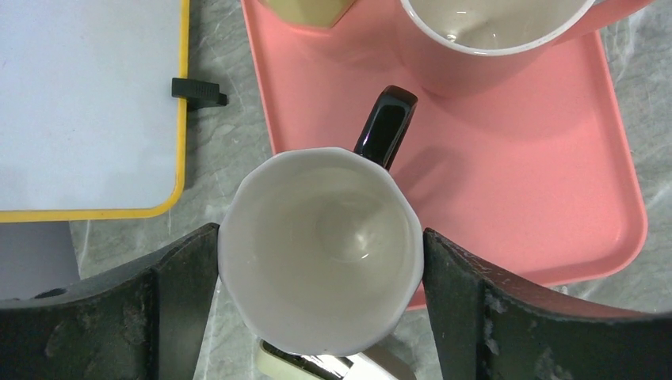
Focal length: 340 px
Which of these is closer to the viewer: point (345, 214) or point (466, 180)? point (345, 214)
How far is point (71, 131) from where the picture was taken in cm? 19.9
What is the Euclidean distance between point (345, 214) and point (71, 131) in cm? 17.0
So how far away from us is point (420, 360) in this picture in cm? 23.9
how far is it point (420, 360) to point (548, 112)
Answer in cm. 19.0
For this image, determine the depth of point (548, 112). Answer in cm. 22.3
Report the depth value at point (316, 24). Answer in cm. 22.7
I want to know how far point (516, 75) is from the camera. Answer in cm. 22.6
